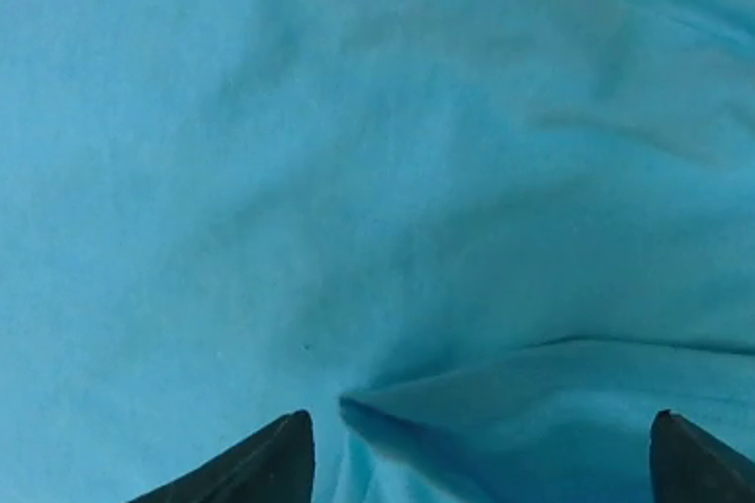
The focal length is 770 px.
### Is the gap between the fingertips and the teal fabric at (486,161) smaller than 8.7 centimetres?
yep

